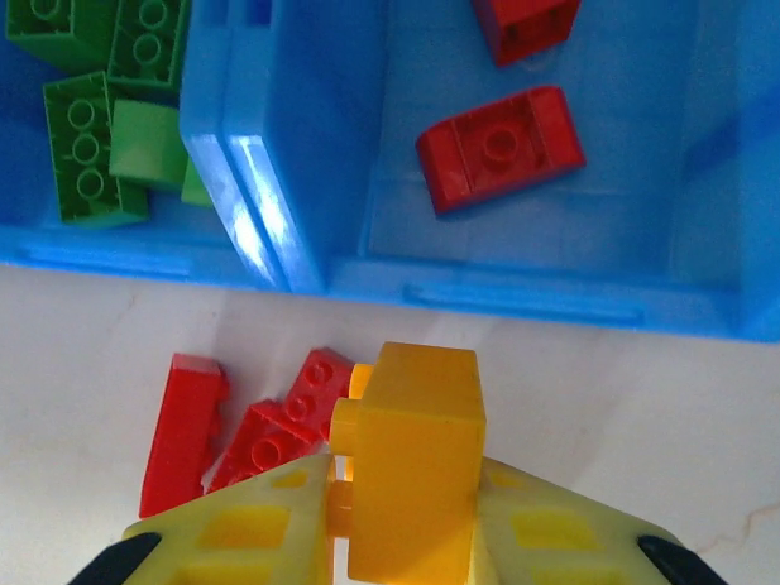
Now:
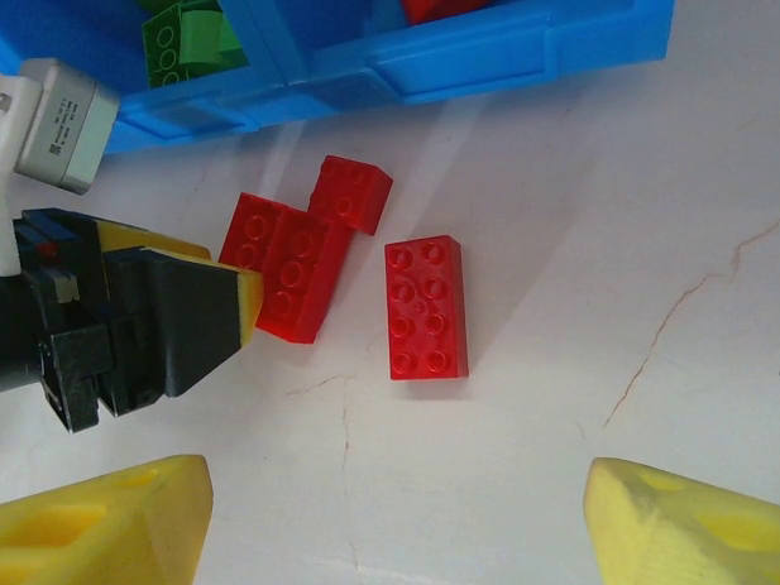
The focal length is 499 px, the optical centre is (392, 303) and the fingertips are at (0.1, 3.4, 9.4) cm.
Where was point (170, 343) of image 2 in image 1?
out of view
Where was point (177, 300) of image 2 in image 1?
out of view
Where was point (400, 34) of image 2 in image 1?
[453, 275]
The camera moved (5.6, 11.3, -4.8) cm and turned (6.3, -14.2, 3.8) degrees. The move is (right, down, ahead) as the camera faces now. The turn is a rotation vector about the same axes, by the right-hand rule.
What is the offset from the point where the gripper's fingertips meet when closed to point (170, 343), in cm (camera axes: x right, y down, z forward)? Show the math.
In image 1: out of view, so can't triangulate
Depth by eye ≈ 19.5 cm
Right of the camera = (x - centre x) × depth / focal length = (170 - 392) × 19.5 / 499 = -8.7 cm
Down from the camera = (y - centre y) × depth / focal length = (343 - 303) × 19.5 / 499 = 1.6 cm
From the fingertips = (right, down, depth) - fingertips = (-8.7, 1.6, 19.5) - (0.1, 3.4, 9.4) = (-8.8, -1.8, 10.1) cm
Between the fingers? no
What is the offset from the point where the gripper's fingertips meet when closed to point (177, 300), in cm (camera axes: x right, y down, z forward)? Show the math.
In image 1: out of view, so can't triangulate
Depth by eye ≈ 19.3 cm
Right of the camera = (x - centre x) × depth / focal length = (177 - 392) × 19.3 / 499 = -8.3 cm
Down from the camera = (y - centre y) × depth / focal length = (300 - 303) × 19.3 / 499 = -0.1 cm
From the fingertips = (right, down, depth) - fingertips = (-8.3, -0.1, 19.3) - (0.1, 3.4, 9.4) = (-8.4, -3.5, 9.9) cm
Between the fingers? no
